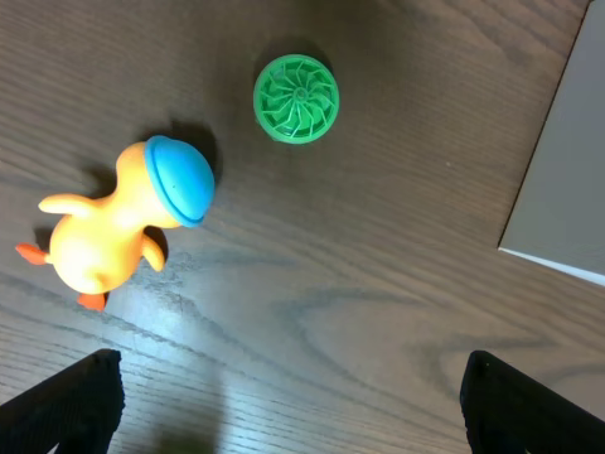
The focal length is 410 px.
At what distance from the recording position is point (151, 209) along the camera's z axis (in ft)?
0.712

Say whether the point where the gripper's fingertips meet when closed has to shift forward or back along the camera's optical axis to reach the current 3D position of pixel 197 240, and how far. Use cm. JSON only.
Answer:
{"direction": "forward", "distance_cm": 17.1}

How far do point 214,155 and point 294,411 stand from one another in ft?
0.617

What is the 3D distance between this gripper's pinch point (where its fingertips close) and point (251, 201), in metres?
0.184

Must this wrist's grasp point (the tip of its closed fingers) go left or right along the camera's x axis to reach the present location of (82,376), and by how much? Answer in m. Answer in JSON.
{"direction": "left", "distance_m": 0.040}

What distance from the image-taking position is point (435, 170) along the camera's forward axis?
290 millimetres

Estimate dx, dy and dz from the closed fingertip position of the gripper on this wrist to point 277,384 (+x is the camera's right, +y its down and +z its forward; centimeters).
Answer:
(-1.3, 7.7, 19.3)

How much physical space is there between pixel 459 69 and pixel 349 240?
0.455ft

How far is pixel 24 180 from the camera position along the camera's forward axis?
24.2 cm

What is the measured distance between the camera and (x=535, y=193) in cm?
28.7

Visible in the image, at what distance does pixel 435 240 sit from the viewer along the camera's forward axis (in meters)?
0.297

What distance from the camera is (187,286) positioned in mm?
268

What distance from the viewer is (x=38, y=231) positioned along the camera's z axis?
24.7 centimetres

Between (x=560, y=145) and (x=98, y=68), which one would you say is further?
(x=560, y=145)

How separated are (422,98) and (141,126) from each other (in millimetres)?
186

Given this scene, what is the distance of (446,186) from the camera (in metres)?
0.293

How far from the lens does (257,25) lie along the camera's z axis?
0.840 feet

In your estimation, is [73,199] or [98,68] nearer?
[73,199]

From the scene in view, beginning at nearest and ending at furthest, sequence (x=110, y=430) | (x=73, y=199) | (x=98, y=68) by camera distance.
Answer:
(x=110, y=430) → (x=73, y=199) → (x=98, y=68)

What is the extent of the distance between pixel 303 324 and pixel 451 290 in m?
0.112

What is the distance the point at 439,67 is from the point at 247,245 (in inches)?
6.97

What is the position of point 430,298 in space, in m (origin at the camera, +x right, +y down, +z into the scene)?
(0.093, 0.052, 0.302)

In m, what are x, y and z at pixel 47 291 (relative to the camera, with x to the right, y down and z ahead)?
(-0.162, 0.041, 0.252)

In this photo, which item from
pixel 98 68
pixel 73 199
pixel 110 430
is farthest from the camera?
pixel 98 68

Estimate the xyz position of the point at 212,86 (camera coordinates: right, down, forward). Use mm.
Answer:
(-57, -89, 255)

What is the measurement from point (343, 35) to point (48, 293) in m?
0.251
